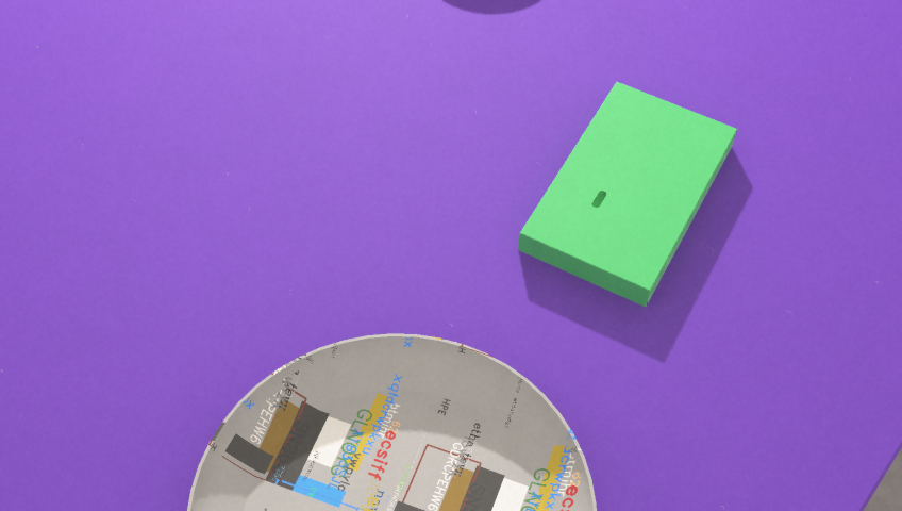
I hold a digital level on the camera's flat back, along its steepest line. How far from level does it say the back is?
35°
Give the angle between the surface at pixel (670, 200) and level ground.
0°
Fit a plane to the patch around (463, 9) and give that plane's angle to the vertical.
90°
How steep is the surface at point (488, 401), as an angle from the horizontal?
32°
